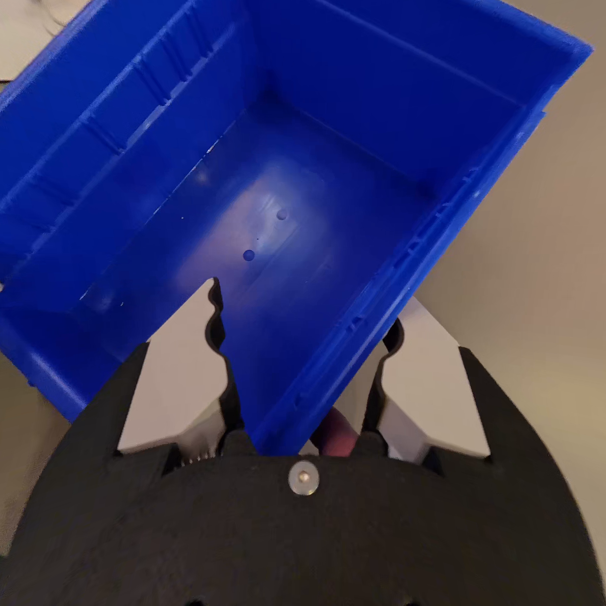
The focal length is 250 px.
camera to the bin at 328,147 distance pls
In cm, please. 21.7
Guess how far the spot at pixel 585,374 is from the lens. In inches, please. 7.0
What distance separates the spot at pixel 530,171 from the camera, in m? 0.203
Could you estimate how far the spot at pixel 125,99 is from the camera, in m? 0.157
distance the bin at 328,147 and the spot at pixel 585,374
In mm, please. 257
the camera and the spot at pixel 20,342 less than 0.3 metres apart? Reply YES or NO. YES
